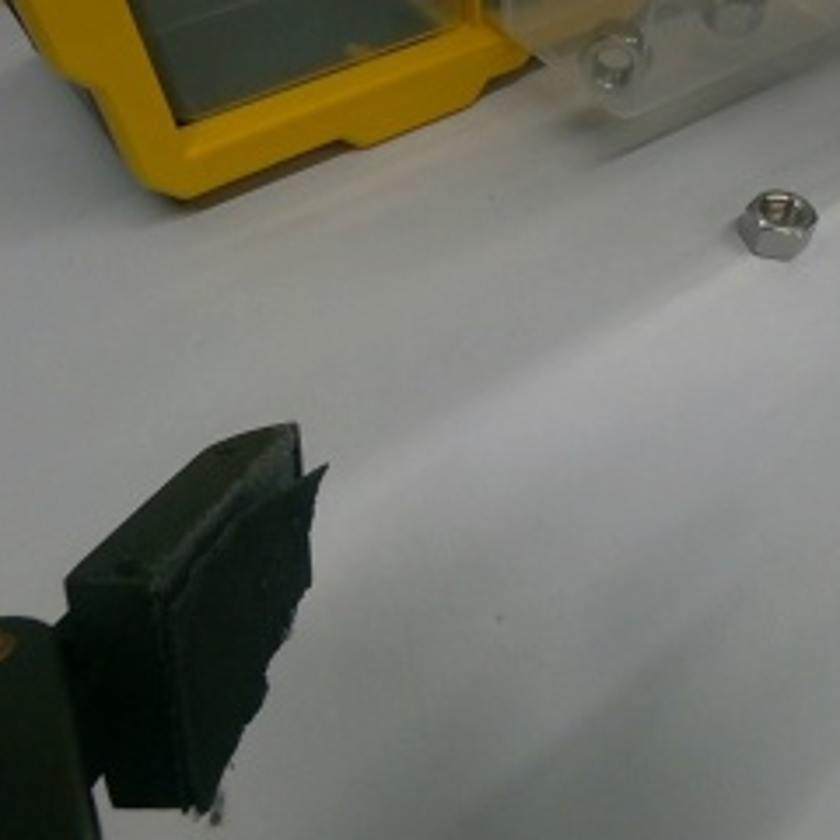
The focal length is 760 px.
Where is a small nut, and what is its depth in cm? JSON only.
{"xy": [778, 218], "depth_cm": 26.0}
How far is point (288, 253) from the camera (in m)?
0.258
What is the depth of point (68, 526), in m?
0.199
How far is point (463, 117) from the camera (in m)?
0.304
